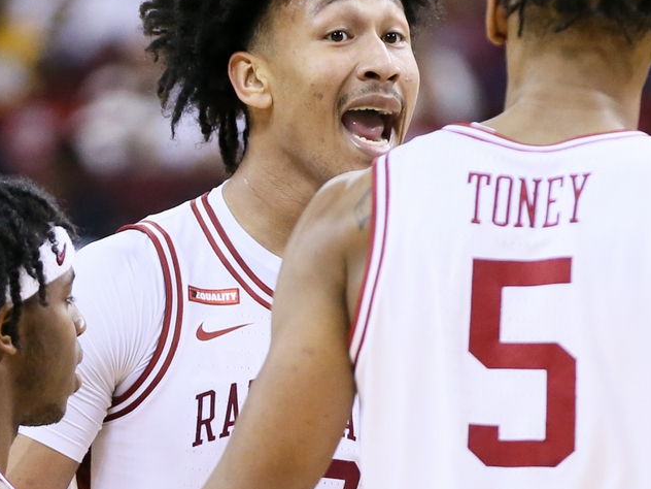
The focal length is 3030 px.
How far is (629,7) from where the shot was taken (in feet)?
17.1

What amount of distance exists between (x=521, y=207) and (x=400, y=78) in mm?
3355

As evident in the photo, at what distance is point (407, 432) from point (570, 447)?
32 cm

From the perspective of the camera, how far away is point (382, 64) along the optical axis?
8.28m

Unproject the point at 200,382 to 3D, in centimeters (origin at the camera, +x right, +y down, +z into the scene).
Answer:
(-31, 34, 751)

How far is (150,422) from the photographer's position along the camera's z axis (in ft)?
24.6

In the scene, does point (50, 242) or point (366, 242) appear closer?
point (366, 242)

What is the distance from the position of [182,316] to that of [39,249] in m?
0.86

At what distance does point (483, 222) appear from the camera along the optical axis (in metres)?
5.08

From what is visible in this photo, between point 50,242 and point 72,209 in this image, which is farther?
point 72,209

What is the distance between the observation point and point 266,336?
767 centimetres

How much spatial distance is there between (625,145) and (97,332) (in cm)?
263

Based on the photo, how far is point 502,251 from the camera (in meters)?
5.04

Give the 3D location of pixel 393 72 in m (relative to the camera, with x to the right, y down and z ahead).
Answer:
(0.19, -0.47, 8.31)

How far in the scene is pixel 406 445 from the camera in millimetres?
5068

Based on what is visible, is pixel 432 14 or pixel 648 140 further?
pixel 432 14

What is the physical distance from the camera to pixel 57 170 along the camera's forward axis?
19.4 meters

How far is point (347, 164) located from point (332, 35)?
363 mm

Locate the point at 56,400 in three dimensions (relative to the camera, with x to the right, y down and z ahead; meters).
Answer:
(-0.60, 0.35, 6.81)

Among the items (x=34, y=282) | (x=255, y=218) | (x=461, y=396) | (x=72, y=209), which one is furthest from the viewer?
(x=72, y=209)

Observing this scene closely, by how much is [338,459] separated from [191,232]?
83cm

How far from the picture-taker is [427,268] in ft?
16.6

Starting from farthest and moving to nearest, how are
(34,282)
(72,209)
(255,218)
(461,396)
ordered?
(72,209) → (255,218) → (34,282) → (461,396)
